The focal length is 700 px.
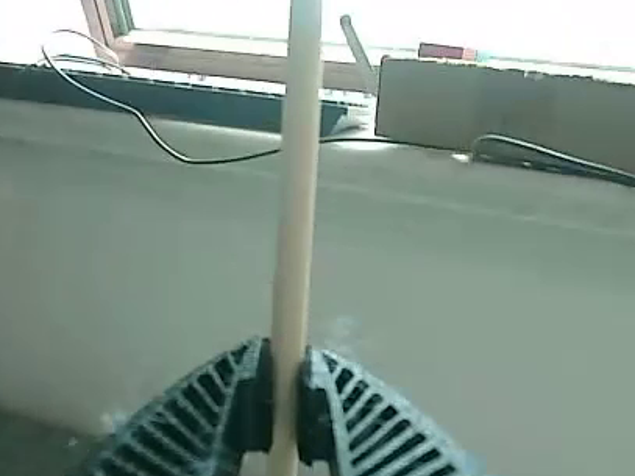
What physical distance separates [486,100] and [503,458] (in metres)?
0.238

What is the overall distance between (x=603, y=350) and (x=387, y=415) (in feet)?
1.187

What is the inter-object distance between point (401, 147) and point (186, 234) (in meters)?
0.189

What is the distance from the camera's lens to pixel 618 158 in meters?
0.378

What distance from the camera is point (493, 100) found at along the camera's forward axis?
399 millimetres

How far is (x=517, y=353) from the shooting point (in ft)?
1.471

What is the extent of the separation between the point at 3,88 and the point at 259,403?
508 millimetres

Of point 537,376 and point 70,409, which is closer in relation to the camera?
point 537,376

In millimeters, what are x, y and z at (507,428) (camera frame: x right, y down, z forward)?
(126, 126, 465)

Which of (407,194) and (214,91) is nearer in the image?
(407,194)

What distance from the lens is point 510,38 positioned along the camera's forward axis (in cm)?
80.4

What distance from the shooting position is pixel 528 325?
44.0 cm

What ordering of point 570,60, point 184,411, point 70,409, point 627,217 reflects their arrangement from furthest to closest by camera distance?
point 570,60 > point 70,409 > point 627,217 > point 184,411

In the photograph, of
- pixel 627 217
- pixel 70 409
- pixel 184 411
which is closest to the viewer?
pixel 184 411

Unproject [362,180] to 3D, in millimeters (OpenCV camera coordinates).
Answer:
(28, -35, 430)

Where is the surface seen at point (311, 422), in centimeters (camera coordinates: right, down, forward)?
(-0.1, 3.0, 11.5)

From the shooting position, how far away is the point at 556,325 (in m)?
0.433

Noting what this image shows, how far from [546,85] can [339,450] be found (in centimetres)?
32.9

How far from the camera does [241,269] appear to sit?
51.8 cm

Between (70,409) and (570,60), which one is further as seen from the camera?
(570,60)

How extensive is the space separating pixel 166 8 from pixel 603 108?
0.713 metres

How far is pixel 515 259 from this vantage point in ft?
1.411

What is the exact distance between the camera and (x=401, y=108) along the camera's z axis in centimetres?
42.5
